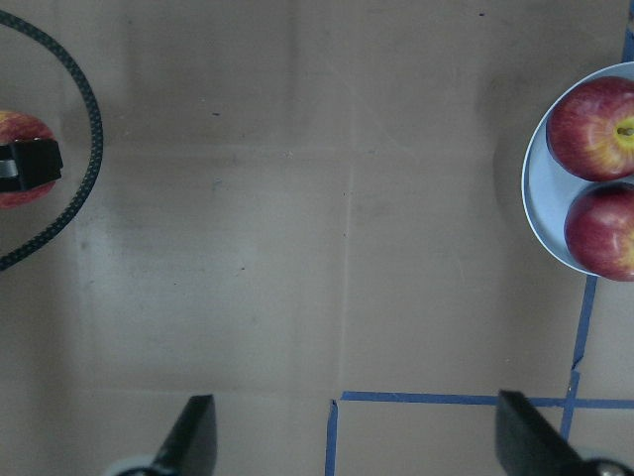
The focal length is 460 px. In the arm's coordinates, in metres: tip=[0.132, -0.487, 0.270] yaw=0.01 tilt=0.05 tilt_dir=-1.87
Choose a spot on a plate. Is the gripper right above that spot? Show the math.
Plate: at (549, 188)
Where the gripper would land: (336, 254)
Error right in the image ≈ 0.190 m
Error up in the image ≈ 0.058 m
Image right, in the arm's axes = (cos(yaw), sin(yaw)) = (cos(0.01), sin(0.01)) = (1.000, 0.010)
Image up, in the arm's axes = (-sin(yaw), cos(yaw)) = (-0.010, 1.000)
Move = error right · image right + error up · image up = 0.190 · (1.000, 0.010) + 0.058 · (-0.010, 1.000) = (0.189, 0.060) m
Target = tip + move = (0.132, -0.487) + (0.189, 0.060) = (0.321, -0.427) m
Length of the move = √(0.189² + 0.060²) = 0.198 m
Lined up (within 0.02 m)? 0.198 ≥ 0.02, so no
